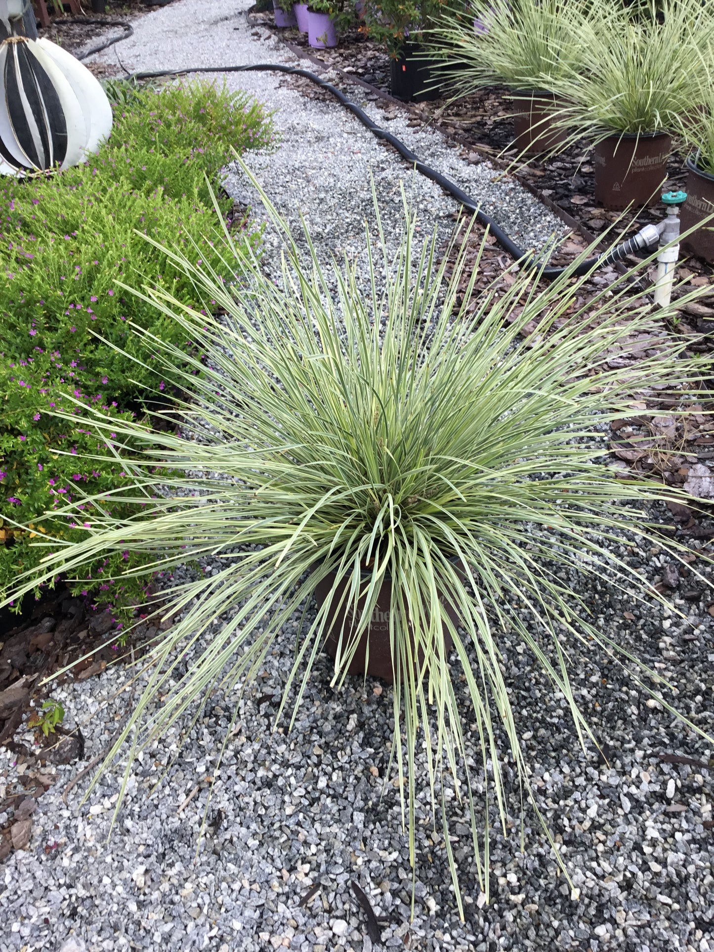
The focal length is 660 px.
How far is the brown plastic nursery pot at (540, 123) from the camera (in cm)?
340.4
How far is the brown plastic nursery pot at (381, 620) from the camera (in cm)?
131.2
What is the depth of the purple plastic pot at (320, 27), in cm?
580.9
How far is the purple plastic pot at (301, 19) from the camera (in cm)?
606.6
